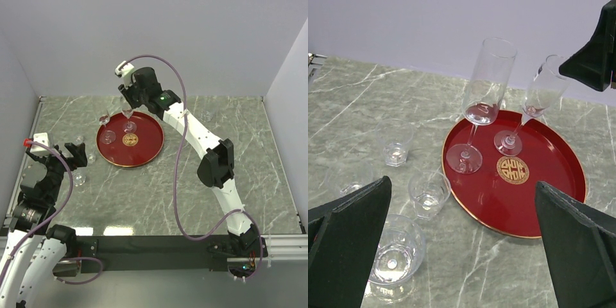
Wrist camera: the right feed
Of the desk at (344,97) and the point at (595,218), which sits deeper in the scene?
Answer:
desk at (344,97)
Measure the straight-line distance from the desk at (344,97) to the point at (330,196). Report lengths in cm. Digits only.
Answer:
23.9
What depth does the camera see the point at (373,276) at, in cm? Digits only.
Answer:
36.0
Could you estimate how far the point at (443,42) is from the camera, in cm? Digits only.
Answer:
60.3
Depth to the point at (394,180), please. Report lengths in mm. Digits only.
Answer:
456
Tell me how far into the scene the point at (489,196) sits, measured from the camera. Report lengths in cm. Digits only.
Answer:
46.9
